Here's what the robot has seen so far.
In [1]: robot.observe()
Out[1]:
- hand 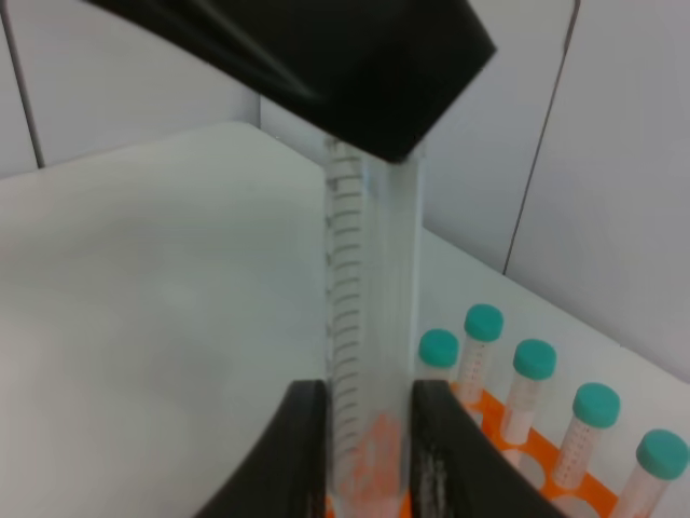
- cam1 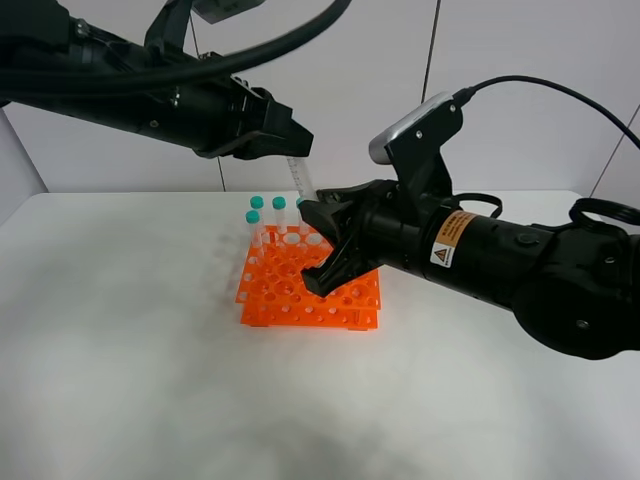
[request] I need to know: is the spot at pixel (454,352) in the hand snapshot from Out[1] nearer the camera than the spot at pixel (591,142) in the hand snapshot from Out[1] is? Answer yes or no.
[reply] Yes
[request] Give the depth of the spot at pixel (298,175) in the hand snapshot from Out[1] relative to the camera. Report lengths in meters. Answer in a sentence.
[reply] The spot at pixel (298,175) in the hand snapshot from Out[1] is at a depth of 0.703 m.
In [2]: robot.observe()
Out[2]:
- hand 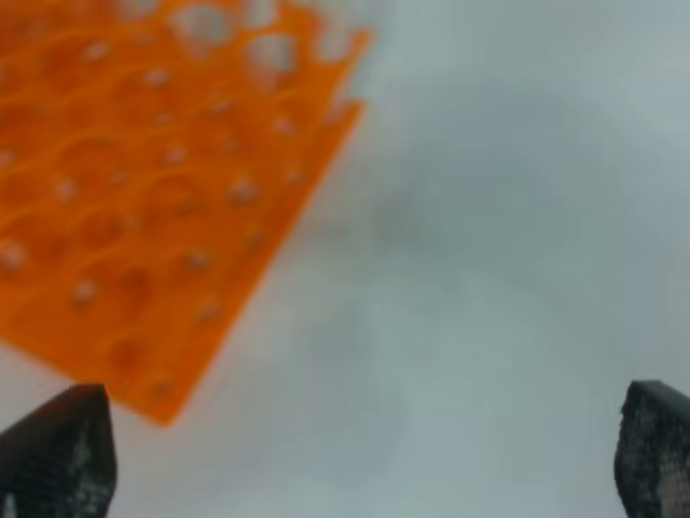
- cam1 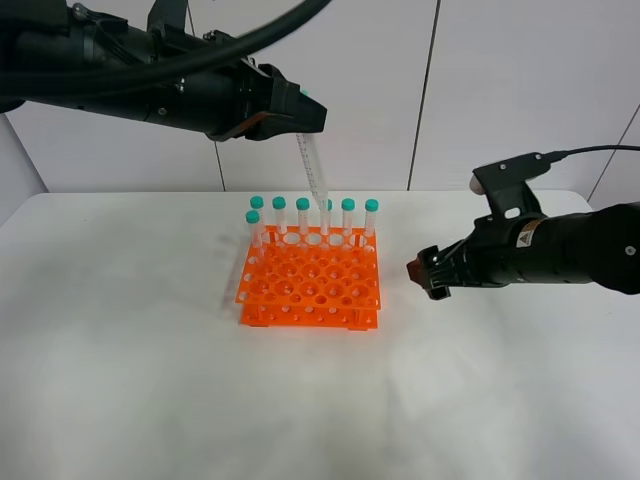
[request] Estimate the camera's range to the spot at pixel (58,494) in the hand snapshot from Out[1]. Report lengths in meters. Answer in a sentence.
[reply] The scene depth at the spot at pixel (58,494) in the hand snapshot from Out[1] is 0.376 m.
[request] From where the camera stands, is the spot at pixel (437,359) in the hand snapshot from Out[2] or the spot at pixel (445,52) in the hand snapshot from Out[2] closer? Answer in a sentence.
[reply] In the depth comparison of the spot at pixel (437,359) in the hand snapshot from Out[2] and the spot at pixel (445,52) in the hand snapshot from Out[2], the closer one is the spot at pixel (437,359) in the hand snapshot from Out[2].
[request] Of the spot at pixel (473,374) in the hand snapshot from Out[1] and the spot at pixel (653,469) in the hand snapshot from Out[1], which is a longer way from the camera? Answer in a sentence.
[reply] Between the spot at pixel (473,374) in the hand snapshot from Out[1] and the spot at pixel (653,469) in the hand snapshot from Out[1], the object deeper in the scene is the spot at pixel (473,374) in the hand snapshot from Out[1].
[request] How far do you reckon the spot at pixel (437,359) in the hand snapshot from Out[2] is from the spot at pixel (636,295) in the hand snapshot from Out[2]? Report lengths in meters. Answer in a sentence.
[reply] The distance separating the spot at pixel (437,359) in the hand snapshot from Out[2] and the spot at pixel (636,295) in the hand snapshot from Out[2] is roughly 0.090 m.
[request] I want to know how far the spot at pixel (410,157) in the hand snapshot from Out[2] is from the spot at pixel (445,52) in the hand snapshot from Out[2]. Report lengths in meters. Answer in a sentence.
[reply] The segment joining the spot at pixel (410,157) in the hand snapshot from Out[2] and the spot at pixel (445,52) in the hand snapshot from Out[2] has a length of 0.064 m.
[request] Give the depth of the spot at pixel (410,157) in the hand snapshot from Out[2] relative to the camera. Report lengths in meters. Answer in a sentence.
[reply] The spot at pixel (410,157) in the hand snapshot from Out[2] appears at a camera distance of 0.306 m.
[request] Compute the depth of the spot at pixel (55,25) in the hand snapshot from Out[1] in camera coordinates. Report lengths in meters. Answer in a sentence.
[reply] Measured from the camera, the spot at pixel (55,25) in the hand snapshot from Out[1] is 0.596 m away.
